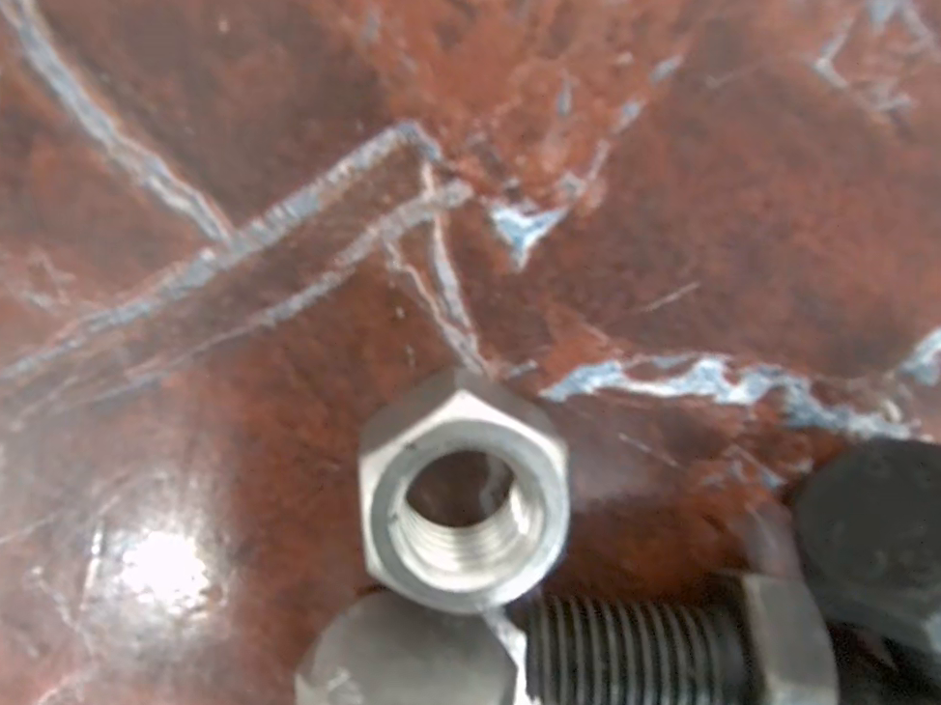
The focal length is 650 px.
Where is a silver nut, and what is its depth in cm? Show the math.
Position in the image: (477, 565)
Edge pixels: (360, 497), (568, 485)
Size in the image = sqrt((568 - 360)**2 + (497 - 485)**2) = 208 px
Physical size ~ 2.3 cm
Depth = focal length * physical size / size in the image = 650 * 2.3 / 208 = 7.2 cm
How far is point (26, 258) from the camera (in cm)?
7.5
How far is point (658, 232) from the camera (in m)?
0.08
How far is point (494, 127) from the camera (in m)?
0.07
